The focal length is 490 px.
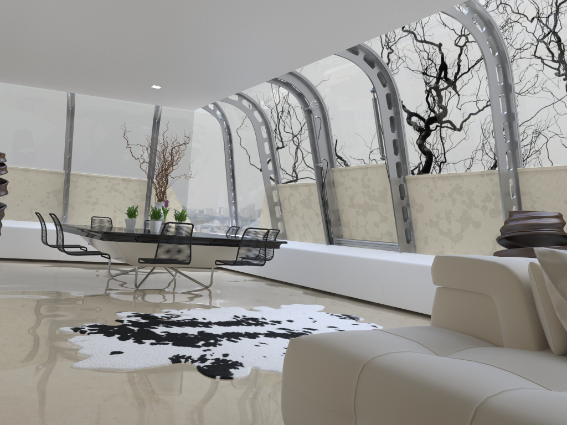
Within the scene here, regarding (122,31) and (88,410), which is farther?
(122,31)

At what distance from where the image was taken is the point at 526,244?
4546 mm

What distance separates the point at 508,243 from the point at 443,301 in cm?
234

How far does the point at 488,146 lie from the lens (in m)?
5.45

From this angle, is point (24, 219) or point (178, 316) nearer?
point (178, 316)

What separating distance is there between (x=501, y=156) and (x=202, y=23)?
333cm

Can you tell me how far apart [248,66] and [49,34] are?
2.27 meters

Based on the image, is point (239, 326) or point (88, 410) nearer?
point (88, 410)

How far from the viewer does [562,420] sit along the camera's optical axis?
4.11 feet

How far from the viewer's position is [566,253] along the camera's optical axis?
2.07 metres

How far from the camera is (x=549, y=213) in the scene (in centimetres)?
412

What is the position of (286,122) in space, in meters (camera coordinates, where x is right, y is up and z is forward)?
(0.05, 1.55, 8.45)

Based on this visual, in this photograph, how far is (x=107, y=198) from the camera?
9735mm

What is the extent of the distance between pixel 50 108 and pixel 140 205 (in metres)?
2.44

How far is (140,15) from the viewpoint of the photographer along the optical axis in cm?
478

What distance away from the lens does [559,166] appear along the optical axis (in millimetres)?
4782

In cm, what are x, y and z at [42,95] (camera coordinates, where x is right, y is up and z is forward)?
(-434, 211, 885)

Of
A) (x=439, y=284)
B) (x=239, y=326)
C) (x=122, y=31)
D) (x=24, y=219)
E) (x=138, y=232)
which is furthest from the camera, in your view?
(x=24, y=219)

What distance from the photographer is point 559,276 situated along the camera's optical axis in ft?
6.70

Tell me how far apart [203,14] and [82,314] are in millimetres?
3039

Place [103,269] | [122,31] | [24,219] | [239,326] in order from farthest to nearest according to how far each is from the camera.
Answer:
[24,219]
[103,269]
[122,31]
[239,326]

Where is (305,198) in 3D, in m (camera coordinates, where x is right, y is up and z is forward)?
(0.37, 0.23, 8.37)

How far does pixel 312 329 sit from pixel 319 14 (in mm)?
2898
